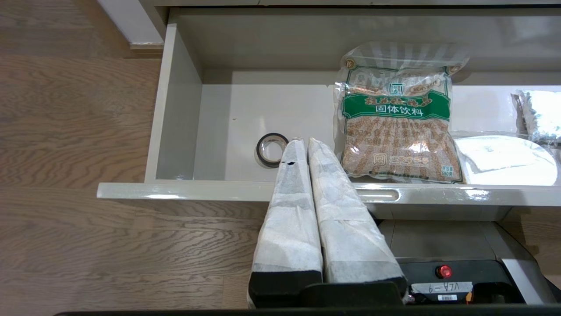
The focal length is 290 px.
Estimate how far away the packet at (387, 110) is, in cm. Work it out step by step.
Real size ≈ 20.8 cm
Endpoints: (335, 109), (450, 113)
Size in pixels = √((450 − 335)² + (113 − 109)²) = 115 px
Depth = focal length × real size ÷ size in pixels = 290 × 20.8 ÷ 115 = 52.5 cm
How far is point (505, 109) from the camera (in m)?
0.576
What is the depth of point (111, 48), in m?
1.134
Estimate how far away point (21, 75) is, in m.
1.110
